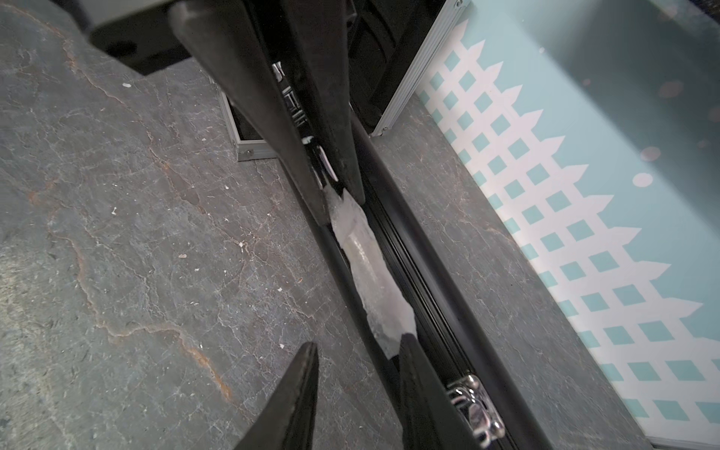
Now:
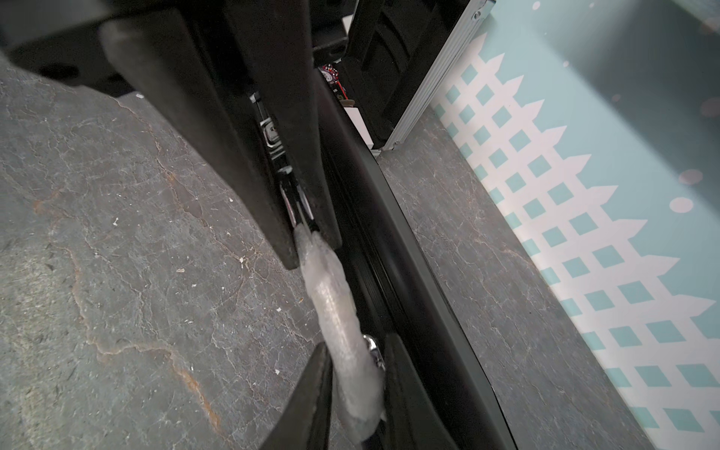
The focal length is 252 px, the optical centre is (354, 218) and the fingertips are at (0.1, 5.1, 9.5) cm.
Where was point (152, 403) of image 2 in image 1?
[166, 379]
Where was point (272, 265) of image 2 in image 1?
[271, 248]
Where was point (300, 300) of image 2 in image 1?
[300, 280]
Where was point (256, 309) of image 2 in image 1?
[258, 289]
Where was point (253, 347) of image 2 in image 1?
[257, 324]
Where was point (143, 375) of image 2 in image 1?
[155, 354]
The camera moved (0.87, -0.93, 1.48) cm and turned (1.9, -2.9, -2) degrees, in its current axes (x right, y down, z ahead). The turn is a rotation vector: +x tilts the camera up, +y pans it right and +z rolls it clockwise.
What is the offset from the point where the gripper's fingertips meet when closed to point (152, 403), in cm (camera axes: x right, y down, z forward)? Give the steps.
Same point in image 1: (166, 379)
Lens distortion: small
Corrected for the turn = (166, 379) rotated by (-1.9, 2.9, 2) degrees = (176, 378)
Parallax in y = 378 - 403 = -25 px
Pixels from centre = 378 - 218 = 160 px
Depth = (focal length * move down - pixels from centre * move ahead) / parallax = (252 * (-0.93) - 160 * 1.48) / (-25) = (-234.36 - 236.8) / (-25) = -471.16 / (-25) = 18.8 cm
Right of the camera: about -15.1 cm
Down from the camera: about 12.9 cm
Offset = (right, down, depth) - fingertips = (-15.1, 12.9, 18.8) - (0.1, 5.1, 9.5) = (-15.2, 7.8, 9.3) cm
Would the fingertips close on that exact spot? no
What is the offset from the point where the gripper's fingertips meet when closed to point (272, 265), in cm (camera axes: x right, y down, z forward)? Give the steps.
Same point in image 1: (271, 248)
Lens distortion: small, but non-square pixels can throw off triangulation
Depth: about 28.4 cm
Right of the camera: about -9.2 cm
Down from the camera: about 4.9 cm
Offset = (right, down, depth) - fingertips = (-9.2, 4.9, 28.4) - (0.1, 5.1, 9.5) = (-9.3, -0.2, 18.9) cm
Would the fingertips close on that exact spot? no
